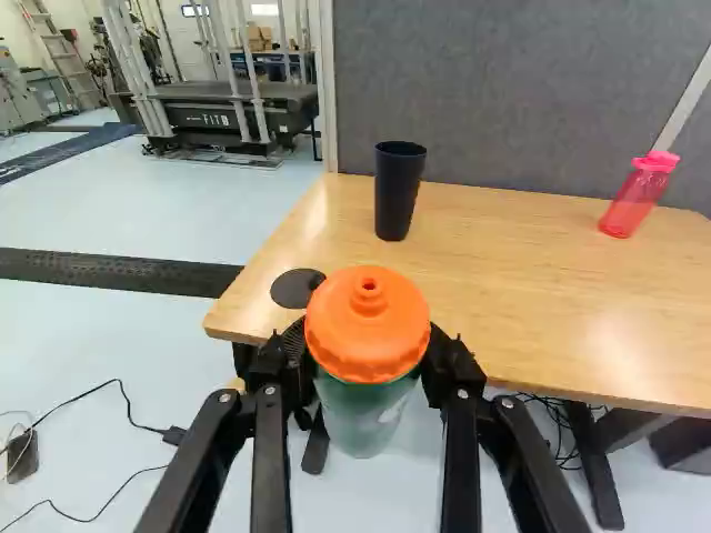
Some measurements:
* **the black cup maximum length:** 18.1 cm
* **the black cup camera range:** 46.5 cm
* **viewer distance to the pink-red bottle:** 51.5 cm
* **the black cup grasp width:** 7.5 cm
